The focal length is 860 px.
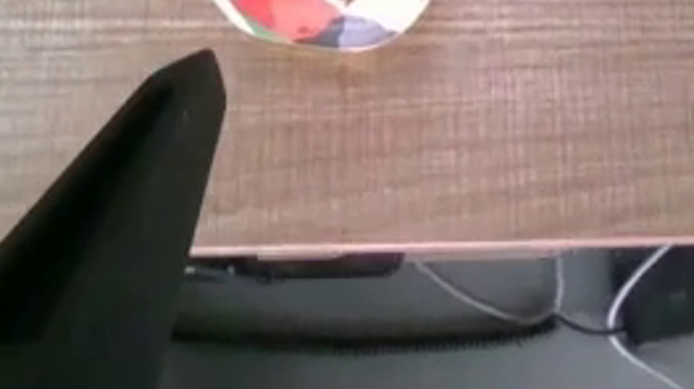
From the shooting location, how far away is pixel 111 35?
23.9 cm

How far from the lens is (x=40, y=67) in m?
0.239

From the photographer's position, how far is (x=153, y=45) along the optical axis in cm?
23.7

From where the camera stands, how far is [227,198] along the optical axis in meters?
0.229

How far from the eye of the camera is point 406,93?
225 mm

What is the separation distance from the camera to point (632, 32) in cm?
21.9

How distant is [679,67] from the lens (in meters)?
0.215

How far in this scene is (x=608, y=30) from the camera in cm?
22.0

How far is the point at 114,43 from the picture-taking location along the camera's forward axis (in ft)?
0.783
